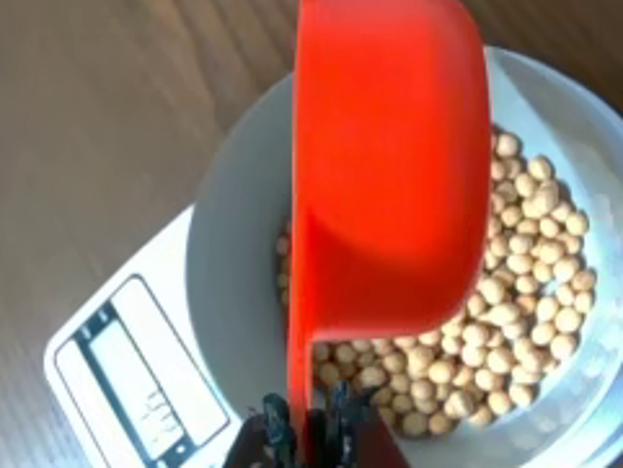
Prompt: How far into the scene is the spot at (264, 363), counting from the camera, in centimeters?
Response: 25.0 cm.

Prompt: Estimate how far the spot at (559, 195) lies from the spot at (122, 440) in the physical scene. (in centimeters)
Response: 18.2 cm.

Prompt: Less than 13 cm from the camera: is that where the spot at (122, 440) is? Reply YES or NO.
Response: NO.

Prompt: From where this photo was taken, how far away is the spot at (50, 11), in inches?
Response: 14.9 in.

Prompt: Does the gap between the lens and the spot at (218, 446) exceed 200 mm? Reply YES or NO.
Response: YES.

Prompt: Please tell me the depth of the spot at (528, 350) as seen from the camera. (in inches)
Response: 9.3 in.

